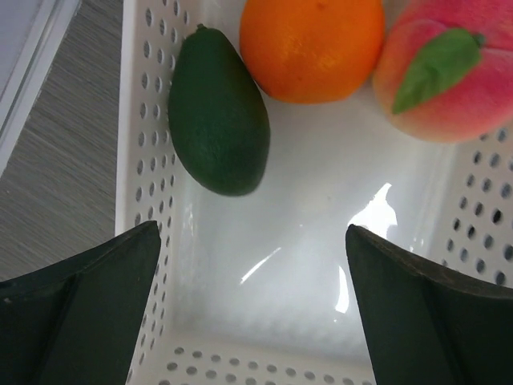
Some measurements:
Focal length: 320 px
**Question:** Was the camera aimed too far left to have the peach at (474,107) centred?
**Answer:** yes

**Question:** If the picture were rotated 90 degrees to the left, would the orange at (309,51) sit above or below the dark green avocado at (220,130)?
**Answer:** above

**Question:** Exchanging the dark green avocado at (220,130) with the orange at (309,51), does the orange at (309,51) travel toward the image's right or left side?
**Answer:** left

